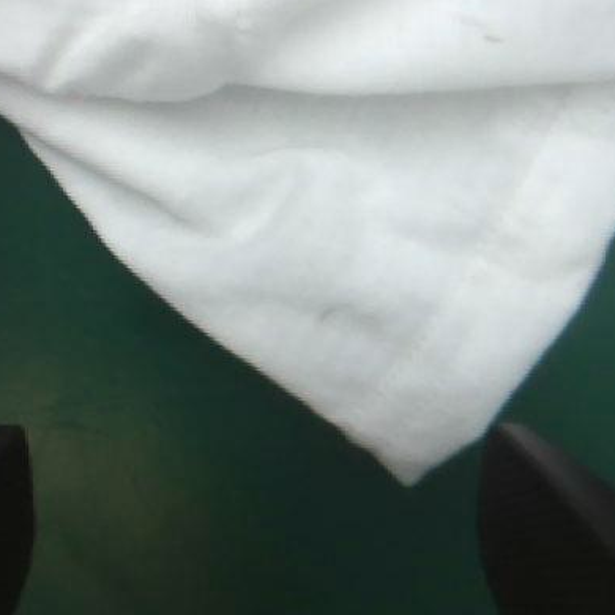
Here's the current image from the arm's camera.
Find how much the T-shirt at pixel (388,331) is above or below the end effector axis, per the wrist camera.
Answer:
1 centimeter up
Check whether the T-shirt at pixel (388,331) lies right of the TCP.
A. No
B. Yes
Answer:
B
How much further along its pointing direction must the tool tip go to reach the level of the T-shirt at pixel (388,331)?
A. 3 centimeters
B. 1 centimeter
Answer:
A
